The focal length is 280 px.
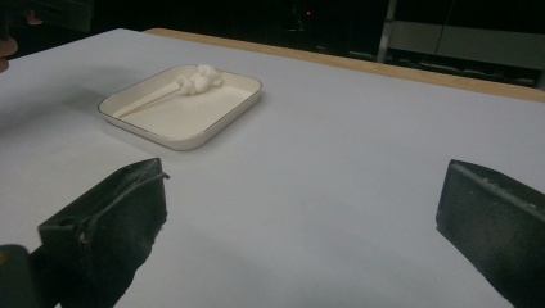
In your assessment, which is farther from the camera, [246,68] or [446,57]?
[446,57]

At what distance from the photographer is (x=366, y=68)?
0.469 m

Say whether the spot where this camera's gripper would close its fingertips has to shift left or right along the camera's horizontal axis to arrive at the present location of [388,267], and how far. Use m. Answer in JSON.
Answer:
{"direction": "right", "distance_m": 0.064}

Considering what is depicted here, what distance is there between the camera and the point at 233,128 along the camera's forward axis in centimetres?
30.1

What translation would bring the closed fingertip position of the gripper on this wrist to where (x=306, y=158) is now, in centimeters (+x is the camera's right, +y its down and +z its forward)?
(2.3, -0.2, 14.6)

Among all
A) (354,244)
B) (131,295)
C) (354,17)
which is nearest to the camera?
(131,295)

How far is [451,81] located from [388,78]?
10.8 cm

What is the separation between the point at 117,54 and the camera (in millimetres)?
501

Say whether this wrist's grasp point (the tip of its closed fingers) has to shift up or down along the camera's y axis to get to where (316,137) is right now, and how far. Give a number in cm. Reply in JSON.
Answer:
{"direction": "up", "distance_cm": 2.3}

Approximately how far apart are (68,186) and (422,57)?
1857mm

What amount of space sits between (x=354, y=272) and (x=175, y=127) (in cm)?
22.7

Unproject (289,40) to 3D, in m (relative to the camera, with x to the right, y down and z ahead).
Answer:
(0.118, -0.750, 1.843)

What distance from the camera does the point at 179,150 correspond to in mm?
270

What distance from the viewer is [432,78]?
1.389 feet

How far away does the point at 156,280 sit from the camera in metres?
0.171

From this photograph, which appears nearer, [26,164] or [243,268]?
[243,268]

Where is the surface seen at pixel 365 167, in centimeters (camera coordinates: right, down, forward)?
(8.2, 1.2, 24.6)

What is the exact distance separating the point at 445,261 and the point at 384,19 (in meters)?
1.673

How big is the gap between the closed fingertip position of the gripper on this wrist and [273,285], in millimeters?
91

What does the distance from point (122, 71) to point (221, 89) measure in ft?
0.609

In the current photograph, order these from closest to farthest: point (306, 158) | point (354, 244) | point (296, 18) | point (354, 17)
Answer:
point (354, 244), point (306, 158), point (354, 17), point (296, 18)

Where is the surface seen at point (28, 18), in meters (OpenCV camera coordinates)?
(-0.233, -0.130, 0.266)

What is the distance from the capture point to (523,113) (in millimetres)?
306

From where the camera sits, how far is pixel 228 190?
230mm

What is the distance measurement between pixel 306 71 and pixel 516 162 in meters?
0.271

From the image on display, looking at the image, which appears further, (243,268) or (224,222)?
(224,222)

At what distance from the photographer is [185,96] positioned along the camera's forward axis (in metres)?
0.361
